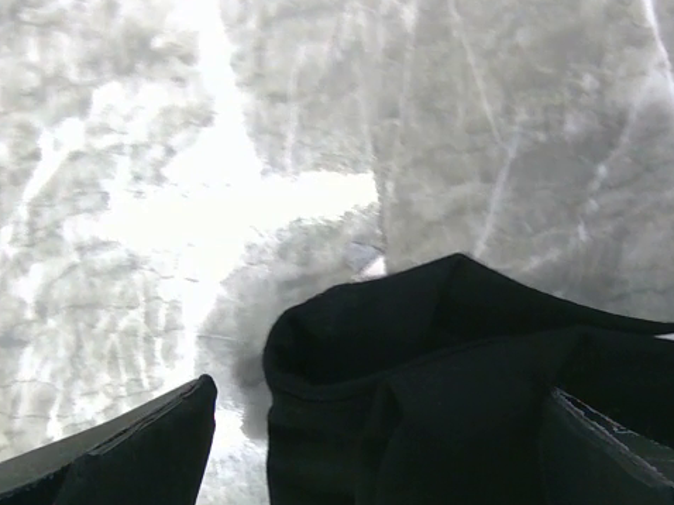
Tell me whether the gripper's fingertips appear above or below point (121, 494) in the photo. above
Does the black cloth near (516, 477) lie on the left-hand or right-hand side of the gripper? right
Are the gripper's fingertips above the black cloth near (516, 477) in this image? yes
